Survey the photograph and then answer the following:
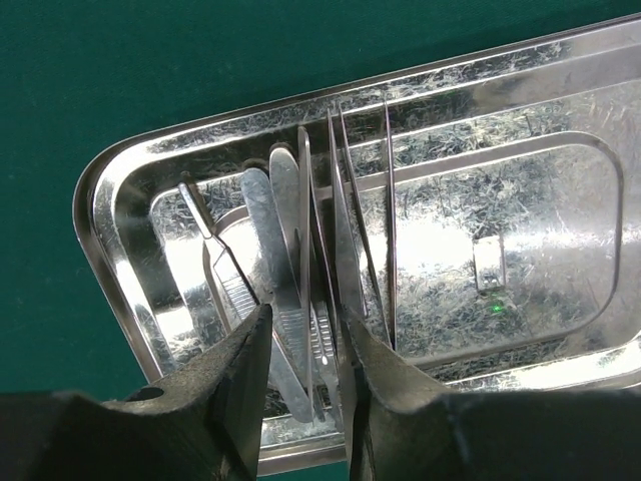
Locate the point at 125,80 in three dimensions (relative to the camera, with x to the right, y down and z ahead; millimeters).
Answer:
(-70, -57, 134)

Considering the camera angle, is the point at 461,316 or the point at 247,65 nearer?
the point at 247,65

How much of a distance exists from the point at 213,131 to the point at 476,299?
127mm

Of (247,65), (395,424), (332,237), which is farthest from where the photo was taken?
(332,237)

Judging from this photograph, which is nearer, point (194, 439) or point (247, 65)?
point (194, 439)

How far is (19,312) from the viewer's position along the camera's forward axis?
0.165 meters

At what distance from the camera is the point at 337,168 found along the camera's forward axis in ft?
0.476

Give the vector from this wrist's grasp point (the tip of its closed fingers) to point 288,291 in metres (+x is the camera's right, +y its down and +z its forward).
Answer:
(-0.008, -0.005, 0.014)

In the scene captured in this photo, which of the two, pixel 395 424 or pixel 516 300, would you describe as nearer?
pixel 395 424

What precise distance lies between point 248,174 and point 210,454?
10.3cm

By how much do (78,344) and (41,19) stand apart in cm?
12.8

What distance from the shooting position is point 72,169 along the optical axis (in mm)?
144

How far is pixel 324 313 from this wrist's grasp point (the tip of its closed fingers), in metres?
0.020

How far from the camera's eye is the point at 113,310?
0.159 m

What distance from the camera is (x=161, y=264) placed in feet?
0.520

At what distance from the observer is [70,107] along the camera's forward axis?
137 millimetres

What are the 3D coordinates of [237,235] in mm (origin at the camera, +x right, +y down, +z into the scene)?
(-35, -3, 154)

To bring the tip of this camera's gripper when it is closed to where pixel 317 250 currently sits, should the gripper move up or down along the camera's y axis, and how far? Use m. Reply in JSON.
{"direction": "up", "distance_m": 0.022}

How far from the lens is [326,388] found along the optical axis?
0.183 metres

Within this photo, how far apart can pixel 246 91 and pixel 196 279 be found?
77mm

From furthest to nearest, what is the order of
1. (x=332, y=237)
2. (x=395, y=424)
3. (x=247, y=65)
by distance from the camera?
(x=332, y=237), (x=247, y=65), (x=395, y=424)

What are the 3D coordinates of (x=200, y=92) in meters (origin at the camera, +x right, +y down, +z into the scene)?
(-0.044, -0.053, 0.136)

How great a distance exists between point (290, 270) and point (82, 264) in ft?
0.280

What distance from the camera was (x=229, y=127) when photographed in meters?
0.139

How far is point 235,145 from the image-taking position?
142 millimetres

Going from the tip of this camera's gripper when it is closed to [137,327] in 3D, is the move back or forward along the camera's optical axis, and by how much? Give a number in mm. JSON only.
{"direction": "forward", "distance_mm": 19}

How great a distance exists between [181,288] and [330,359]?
72mm
